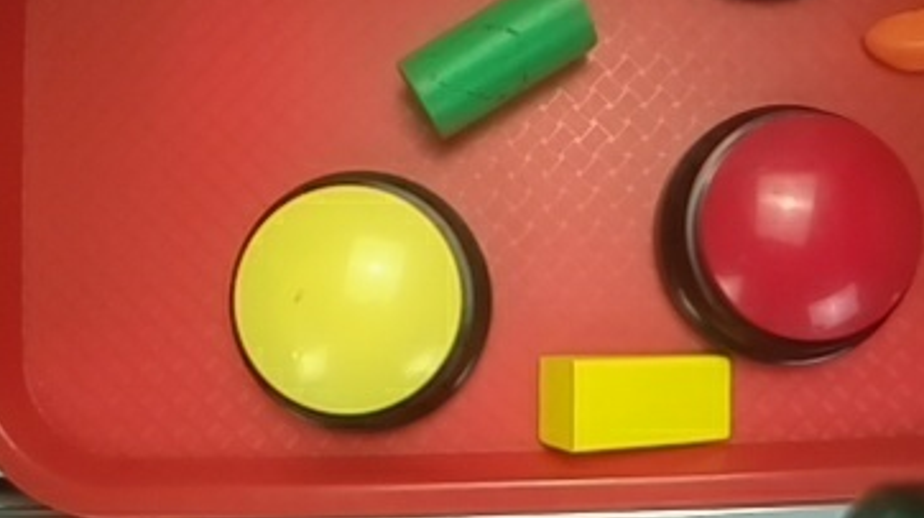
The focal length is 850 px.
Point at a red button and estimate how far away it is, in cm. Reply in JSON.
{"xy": [800, 228], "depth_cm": 25.4}
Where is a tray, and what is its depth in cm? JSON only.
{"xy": [31, 205], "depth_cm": 29.0}
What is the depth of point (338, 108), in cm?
29.4
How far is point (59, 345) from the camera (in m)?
0.288
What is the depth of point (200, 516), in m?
0.276
